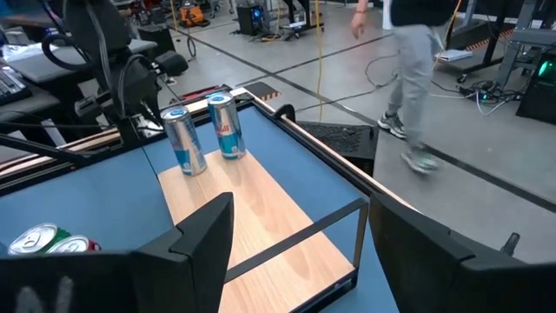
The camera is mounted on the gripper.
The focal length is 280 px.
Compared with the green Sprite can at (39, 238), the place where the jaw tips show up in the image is higher.
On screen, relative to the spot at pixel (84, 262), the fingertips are higher.
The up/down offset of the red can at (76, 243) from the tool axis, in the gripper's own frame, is 18 centimetres down.
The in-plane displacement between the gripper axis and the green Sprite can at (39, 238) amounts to 34 centimetres to the left and 18 centimetres down.
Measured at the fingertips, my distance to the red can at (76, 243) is 39 centimetres.
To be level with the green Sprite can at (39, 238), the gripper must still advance 22 centimetres.
